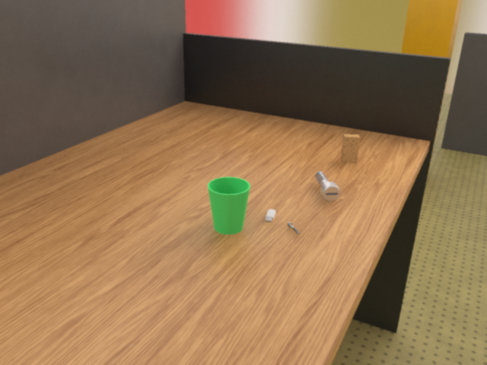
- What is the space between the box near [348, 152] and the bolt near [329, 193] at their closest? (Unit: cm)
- 13.9cm
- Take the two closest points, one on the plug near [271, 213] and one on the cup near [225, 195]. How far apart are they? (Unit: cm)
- 4.4cm
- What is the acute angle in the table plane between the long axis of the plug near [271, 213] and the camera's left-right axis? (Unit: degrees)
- 76°
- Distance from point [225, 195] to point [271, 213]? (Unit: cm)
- 14.3cm
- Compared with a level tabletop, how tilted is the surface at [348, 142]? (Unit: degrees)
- 90°
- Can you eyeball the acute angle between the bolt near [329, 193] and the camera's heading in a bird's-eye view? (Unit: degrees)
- 8°
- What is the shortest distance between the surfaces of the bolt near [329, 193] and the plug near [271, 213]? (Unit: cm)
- 11.4cm
